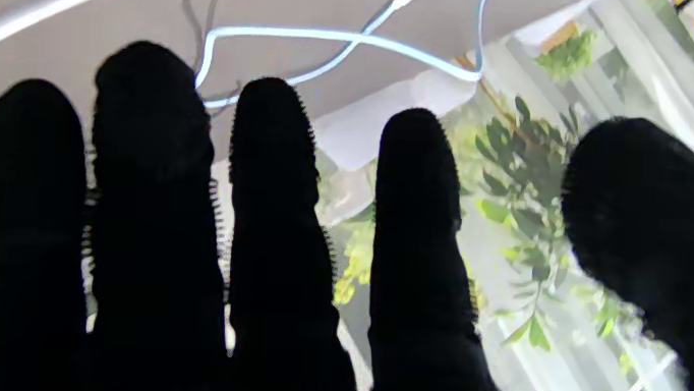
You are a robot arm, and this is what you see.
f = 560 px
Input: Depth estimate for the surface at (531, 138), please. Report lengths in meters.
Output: 0.831m
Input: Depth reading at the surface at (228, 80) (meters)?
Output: 0.351m
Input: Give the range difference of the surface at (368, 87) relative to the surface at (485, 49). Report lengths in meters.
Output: -0.191m
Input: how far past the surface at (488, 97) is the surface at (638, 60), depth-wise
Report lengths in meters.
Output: 0.160m
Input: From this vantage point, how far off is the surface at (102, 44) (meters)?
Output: 0.216m
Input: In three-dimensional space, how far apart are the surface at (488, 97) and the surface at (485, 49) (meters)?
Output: 0.077m
